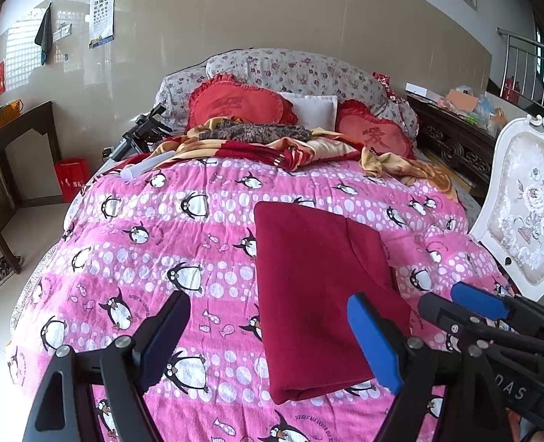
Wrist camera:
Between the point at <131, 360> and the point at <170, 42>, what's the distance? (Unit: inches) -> 56.6
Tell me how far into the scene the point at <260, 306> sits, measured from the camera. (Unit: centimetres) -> 24.0
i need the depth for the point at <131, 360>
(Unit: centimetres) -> 5.9
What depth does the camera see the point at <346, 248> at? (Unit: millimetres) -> 293
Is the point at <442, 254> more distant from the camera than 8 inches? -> yes
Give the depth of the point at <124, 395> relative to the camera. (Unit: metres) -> 0.041
